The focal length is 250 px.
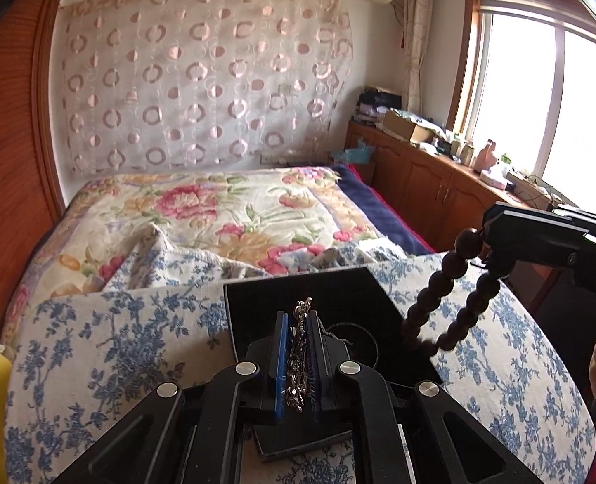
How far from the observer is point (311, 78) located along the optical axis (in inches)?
66.86

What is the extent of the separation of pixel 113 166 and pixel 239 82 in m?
1.150

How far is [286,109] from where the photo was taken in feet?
5.936

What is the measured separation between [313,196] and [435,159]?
84.8cm

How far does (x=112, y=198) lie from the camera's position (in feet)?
2.900

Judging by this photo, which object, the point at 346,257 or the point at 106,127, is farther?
the point at 106,127

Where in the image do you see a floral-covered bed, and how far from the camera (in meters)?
(216, 213), 0.919 meters

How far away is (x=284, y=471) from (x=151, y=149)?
2.032m

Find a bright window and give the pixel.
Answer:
[545,98]

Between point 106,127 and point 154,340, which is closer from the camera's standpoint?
point 154,340

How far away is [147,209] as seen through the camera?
89.8 centimetres

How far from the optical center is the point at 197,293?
0.802 feet

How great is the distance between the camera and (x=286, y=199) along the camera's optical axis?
107.7 centimetres

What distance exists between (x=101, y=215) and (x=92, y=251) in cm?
24.1

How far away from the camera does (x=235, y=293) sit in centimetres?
18.8

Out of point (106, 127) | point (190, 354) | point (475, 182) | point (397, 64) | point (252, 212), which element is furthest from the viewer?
point (397, 64)

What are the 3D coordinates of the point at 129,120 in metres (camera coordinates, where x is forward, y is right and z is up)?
(1.397, -1.218, 0.908)

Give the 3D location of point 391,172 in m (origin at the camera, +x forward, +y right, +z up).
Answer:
(1.694, 0.672, 0.504)

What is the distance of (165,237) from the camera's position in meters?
0.698
